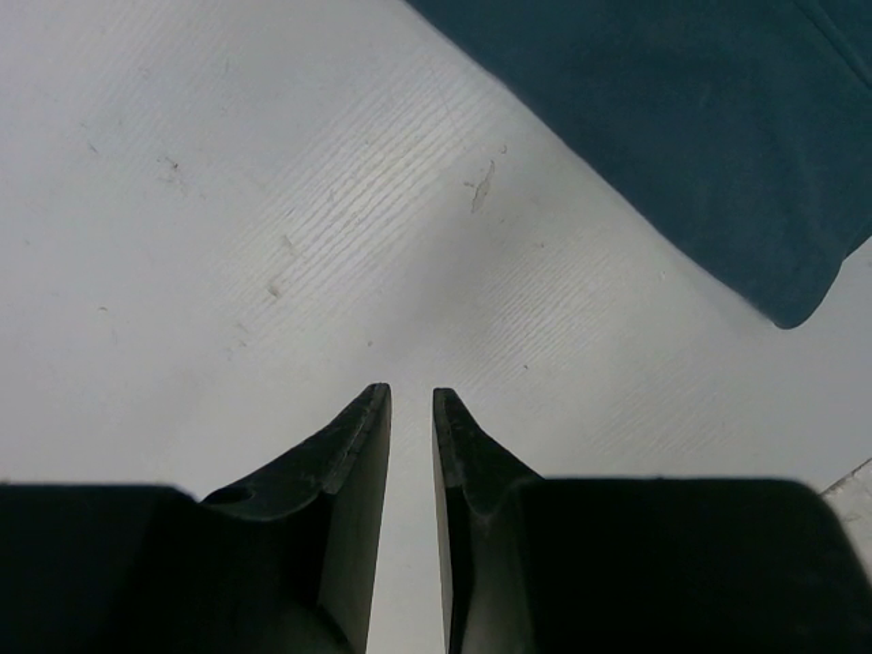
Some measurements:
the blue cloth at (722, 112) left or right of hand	right
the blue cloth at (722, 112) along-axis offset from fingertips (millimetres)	183
